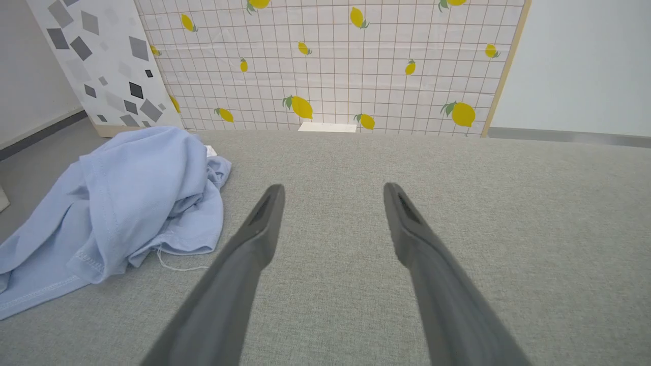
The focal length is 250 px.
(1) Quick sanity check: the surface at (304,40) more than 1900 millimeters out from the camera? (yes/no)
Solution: no
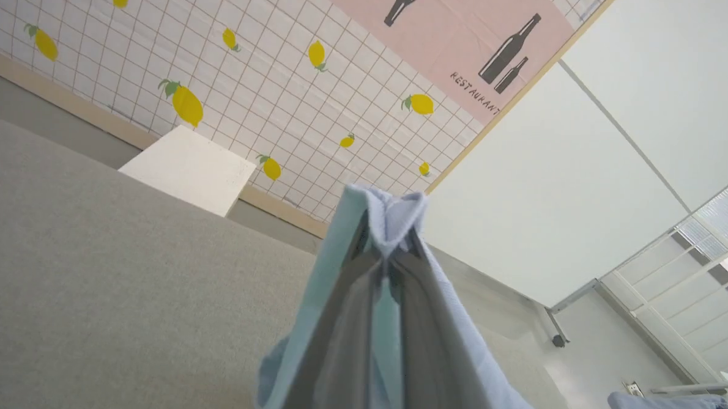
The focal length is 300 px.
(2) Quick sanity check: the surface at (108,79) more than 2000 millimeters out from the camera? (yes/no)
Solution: no
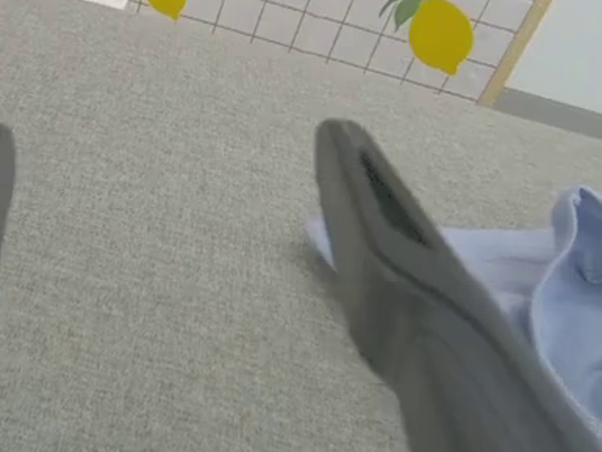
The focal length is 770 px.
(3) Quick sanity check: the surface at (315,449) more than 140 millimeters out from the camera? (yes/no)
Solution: yes
